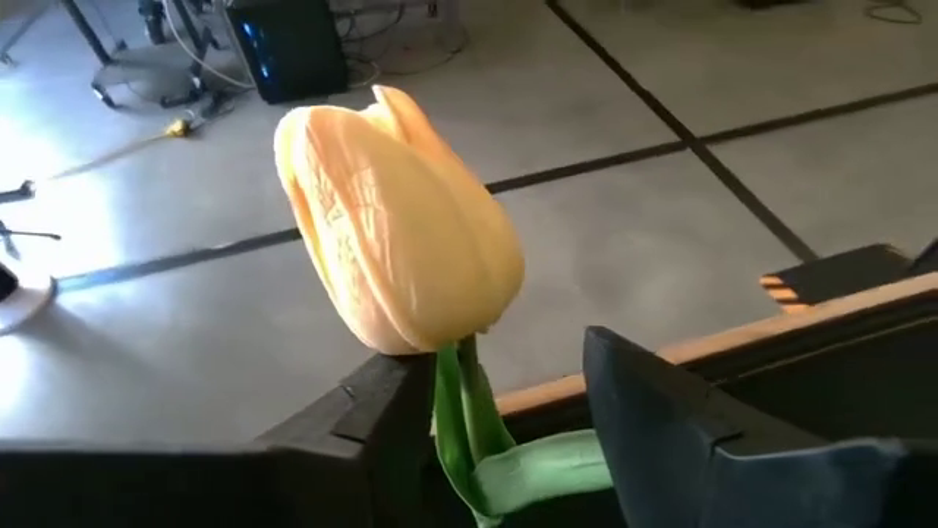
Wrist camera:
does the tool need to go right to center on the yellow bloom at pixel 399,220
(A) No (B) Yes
A

